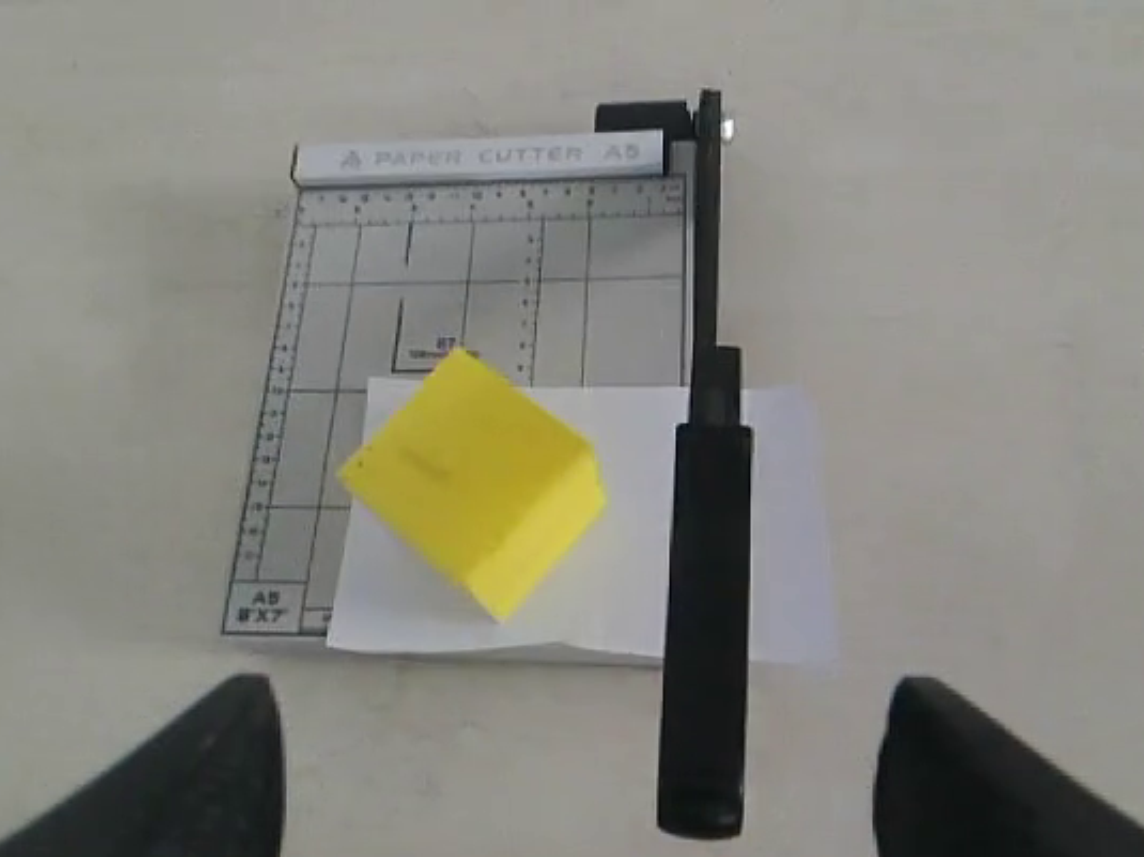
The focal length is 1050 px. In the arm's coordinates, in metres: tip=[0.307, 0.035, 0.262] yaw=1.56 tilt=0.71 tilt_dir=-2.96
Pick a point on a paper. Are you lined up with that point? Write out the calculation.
Paper: pixel (601, 603)
Going straight down, the gripper lands at: (659, 796)
Gap right in the picture ≈ -0.031 m
Gap up in the picture ≈ 0.073 m
Picture right, in the arm's axes = (cos(yaw), sin(yaw)) = (cos(1.56), sin(1.56)) = (0.011, 1.000)
Picture up, in the arm's axes = (-sin(yaw), cos(yaw)) = (-1.000, 0.011)
Move = gap right × picture right + gap up × picture up = -0.031 × (0.011, 1.000) + 0.073 × (-1.000, 0.011) = (-0.073, -0.030) m
New position = tip + move = (0.307, 0.035) + (-0.073, -0.030) = (0.234, 0.005) m
Length of the move = √((-0.073)² + (-0.030)²) = 0.079 m
Lined up (within 0.02 m)? 0.079 ≥ 0.02, so no
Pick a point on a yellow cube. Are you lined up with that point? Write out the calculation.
Yellow cube: pixel (473, 471)
Going straight down, the gripper lands at: (659, 796)
Gap right in the picture ≈ -0.065 m
Gap up in the picture ≈ 0.104 m
Picture right, in the arm's axes = (cos(yaw), sin(yaw)) = (cos(1.56), sin(1.56)) = (0.011, 1.000)
Picture up, in the arm's axes = (-sin(yaw), cos(yaw)) = (-1.000, 0.011)
Move = gap right × picture right + gap up × picture up = -0.065 × (0.011, 1.000) + 0.104 × (-1.000, 0.011) = (-0.105, -0.064) m
New position = tip + move = (0.307, 0.035) + (-0.105, -0.064) = (0.202, -0.029) m
Length of the move = √((-0.105)² + (-0.064)²) = 0.123 m
Lined up (within 0.02 m)? 0.123 ≥ 0.02, so no
